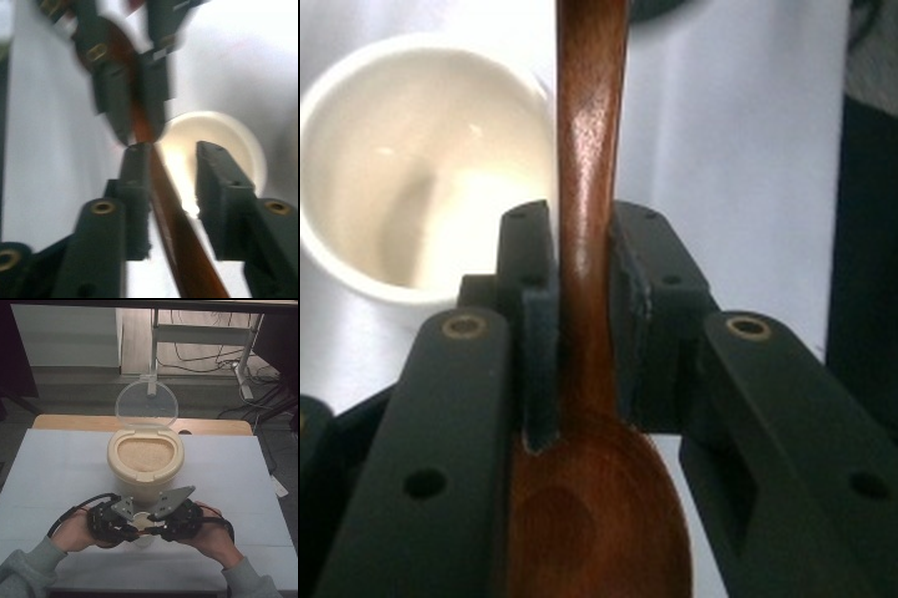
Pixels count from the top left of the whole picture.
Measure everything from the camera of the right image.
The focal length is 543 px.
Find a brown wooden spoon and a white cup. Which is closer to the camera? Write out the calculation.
Brown wooden spoon: pixel (590, 188), depth ≈ 9.7 cm
White cup: pixel (410, 175), depth ≈ 15.9 cm
Comparison: 9.7 < 15.9
Closer: brown wooden spoon
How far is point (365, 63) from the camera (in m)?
0.121
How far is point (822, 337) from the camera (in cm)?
18.6
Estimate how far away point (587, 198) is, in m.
0.097
